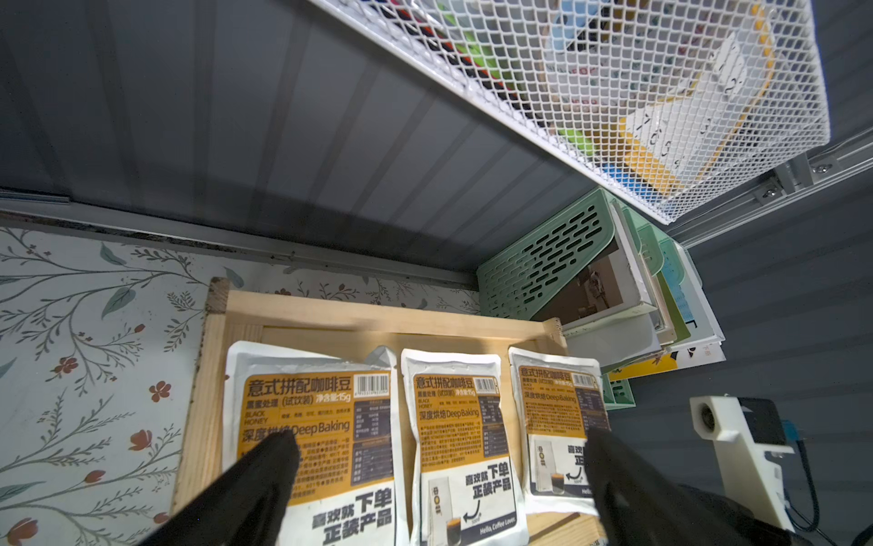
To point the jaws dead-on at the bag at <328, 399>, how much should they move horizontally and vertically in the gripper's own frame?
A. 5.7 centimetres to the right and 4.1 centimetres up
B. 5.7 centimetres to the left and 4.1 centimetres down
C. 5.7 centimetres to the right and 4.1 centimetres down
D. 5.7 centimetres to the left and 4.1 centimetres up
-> B. 5.7 centimetres to the left and 4.1 centimetres down
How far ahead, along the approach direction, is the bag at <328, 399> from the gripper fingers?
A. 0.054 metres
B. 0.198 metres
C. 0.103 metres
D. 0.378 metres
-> A. 0.054 metres
